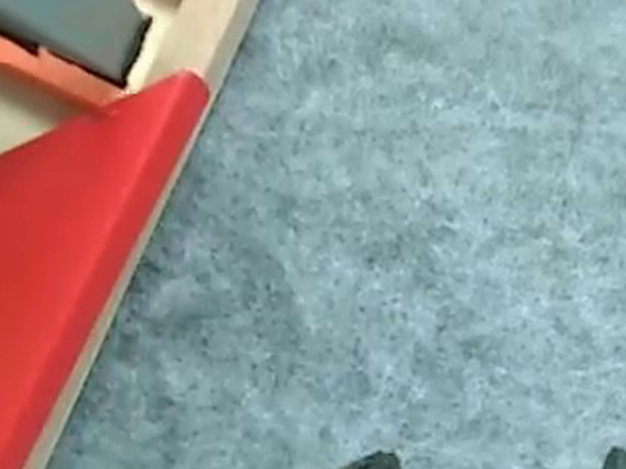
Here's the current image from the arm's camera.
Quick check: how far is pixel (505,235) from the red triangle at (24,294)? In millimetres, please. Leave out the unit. 81
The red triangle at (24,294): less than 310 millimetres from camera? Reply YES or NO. YES
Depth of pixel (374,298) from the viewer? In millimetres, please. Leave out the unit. 160
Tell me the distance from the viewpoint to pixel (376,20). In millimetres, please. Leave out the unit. 172
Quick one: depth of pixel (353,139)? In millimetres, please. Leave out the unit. 167
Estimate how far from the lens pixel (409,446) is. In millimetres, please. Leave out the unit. 153
